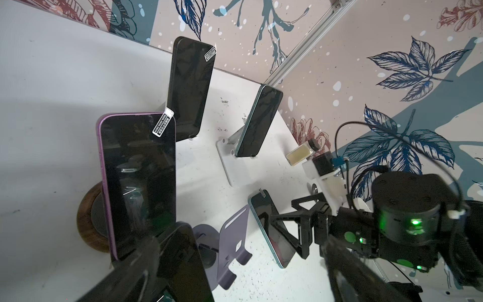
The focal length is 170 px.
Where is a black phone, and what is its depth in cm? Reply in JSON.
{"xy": [193, 53], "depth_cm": 22.9}
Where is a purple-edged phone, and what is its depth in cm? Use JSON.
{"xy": [136, 153], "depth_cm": 16.4}
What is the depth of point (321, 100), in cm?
71.9
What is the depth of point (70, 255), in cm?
17.9
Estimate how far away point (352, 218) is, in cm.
25.8
